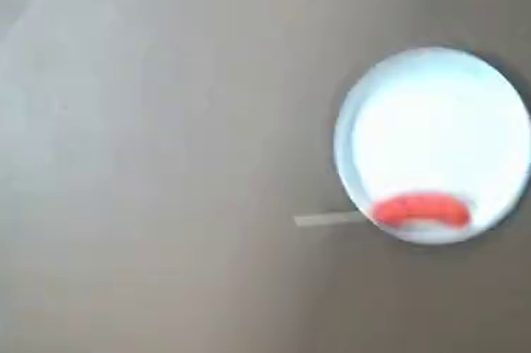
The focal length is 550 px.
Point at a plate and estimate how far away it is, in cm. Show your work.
Position in the image: (434, 126)
Edge pixels: (365, 76), (505, 216)
Size in the image = √((505 - 365)² + (216 - 76)²) = 198 px
Real size ≈ 19.2 cm
Distance from the camera = focal length × real size / size in the image = 550 × 19.2 / 198 = 53.3 cm
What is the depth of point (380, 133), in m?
0.539
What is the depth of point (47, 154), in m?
0.578
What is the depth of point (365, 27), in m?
0.518
